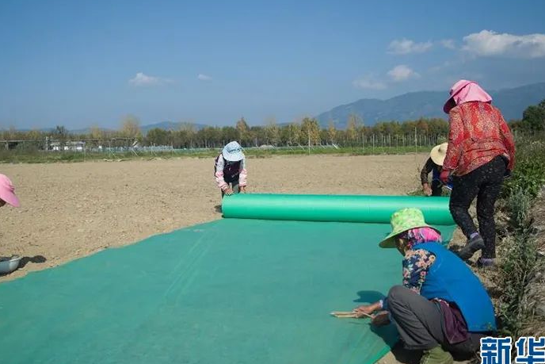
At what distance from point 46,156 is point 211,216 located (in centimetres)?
2977

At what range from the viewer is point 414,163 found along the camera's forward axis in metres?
23.7

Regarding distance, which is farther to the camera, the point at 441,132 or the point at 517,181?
the point at 441,132

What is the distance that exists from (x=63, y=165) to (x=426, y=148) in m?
32.2

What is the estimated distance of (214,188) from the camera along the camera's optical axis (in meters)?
12.8

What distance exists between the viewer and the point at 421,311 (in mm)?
3036

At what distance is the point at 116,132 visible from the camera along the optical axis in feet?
224

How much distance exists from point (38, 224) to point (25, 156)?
29.0 metres

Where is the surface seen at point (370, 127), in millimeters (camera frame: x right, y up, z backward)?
(14072, 7933, -75111)

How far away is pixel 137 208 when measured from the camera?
30.0 ft

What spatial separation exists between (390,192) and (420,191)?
40.2 inches

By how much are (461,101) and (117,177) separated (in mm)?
14153

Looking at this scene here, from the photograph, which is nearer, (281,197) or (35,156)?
(281,197)

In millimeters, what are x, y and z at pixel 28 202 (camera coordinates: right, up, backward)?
(-4965, -421, -10201)

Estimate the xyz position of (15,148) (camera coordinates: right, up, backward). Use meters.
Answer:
(-19.01, 2.46, -36.84)

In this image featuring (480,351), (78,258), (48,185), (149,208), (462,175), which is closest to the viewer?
(480,351)

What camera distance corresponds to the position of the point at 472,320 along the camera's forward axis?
120 inches

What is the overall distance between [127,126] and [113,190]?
62603 mm

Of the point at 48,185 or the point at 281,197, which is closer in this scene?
the point at 281,197

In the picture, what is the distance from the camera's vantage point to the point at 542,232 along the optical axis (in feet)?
15.8

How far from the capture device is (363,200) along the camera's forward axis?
745cm

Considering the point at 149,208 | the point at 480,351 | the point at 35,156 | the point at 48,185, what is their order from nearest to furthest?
1. the point at 480,351
2. the point at 149,208
3. the point at 48,185
4. the point at 35,156

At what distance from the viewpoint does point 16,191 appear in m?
12.3
